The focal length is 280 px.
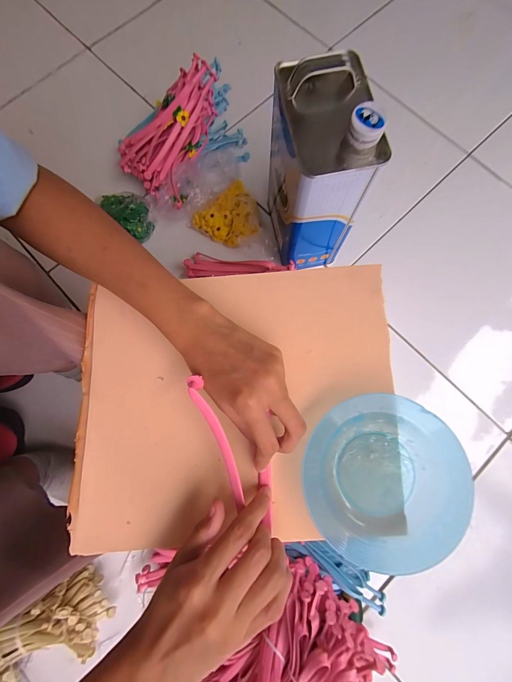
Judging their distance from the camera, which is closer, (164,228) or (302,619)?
(302,619)

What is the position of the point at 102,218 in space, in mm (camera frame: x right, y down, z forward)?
(-133, -107, 246)

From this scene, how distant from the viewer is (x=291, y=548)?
0.441 meters

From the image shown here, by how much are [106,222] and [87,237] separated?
22mm

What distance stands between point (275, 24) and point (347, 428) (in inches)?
36.19

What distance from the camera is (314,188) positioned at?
33.5 cm

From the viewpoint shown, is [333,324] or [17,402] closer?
[333,324]

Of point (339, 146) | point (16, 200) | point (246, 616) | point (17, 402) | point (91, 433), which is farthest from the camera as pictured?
point (17, 402)

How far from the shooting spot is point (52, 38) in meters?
0.678

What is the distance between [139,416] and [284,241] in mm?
383

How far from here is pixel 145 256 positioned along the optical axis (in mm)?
249

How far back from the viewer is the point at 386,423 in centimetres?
24.8

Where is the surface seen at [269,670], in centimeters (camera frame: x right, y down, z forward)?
(1.7, 41.6, 35.8)

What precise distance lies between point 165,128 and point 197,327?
0.454m

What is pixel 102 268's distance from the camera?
0.236 meters

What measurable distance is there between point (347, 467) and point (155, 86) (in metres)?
0.960

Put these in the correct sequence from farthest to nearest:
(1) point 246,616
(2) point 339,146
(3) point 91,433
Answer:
(2) point 339,146, (3) point 91,433, (1) point 246,616

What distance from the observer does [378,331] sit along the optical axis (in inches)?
10.68

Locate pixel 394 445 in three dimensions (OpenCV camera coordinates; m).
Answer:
(0.121, 0.092, 0.248)

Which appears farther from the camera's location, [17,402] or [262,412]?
[17,402]

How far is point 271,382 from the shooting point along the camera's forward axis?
8.25 inches

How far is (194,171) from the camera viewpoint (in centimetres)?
52.1

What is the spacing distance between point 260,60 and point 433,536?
3.194 ft
